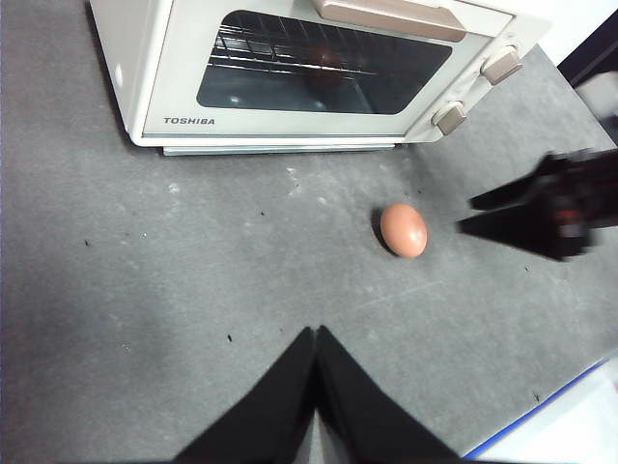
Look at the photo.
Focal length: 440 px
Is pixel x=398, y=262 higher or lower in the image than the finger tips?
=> Pixel x=398, y=262 is higher in the image.
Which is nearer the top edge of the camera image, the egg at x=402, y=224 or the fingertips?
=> The egg at x=402, y=224 is closer to the top edge than the fingertips.
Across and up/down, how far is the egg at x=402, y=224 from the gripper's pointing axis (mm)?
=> It's 86 mm to the right and 77 mm down.
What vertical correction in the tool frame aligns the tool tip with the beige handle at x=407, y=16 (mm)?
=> It's 103 mm up.
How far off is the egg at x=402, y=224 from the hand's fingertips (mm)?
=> Approximately 336 mm.
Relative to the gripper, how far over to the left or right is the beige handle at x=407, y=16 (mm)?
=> Best guess: 60 mm to the right.
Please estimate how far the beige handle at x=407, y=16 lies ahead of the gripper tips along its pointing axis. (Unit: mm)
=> Roughly 225 mm ahead of the tips.
